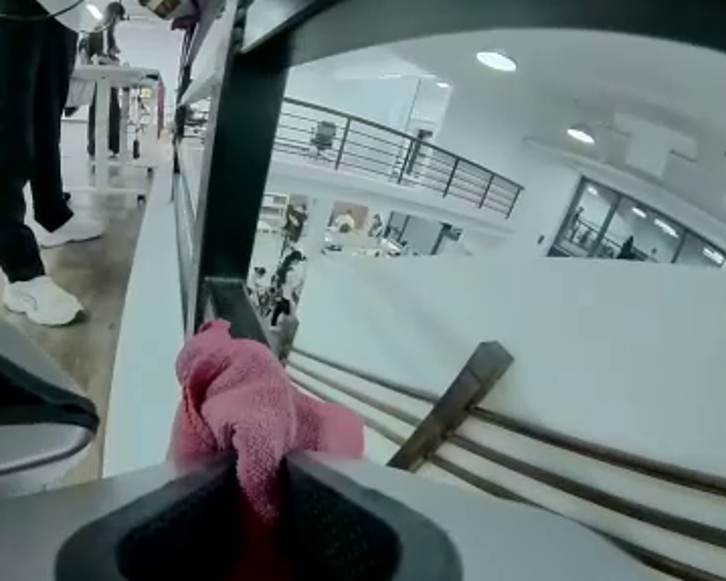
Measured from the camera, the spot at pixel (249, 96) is 17.0 cm away.
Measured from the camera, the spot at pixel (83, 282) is 75.4 cm away.
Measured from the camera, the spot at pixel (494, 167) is 703.5 cm away.
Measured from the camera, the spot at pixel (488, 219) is 741.5 cm away.
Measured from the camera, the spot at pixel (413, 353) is 216.7 cm away.
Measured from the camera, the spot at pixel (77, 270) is 79.1 cm away.
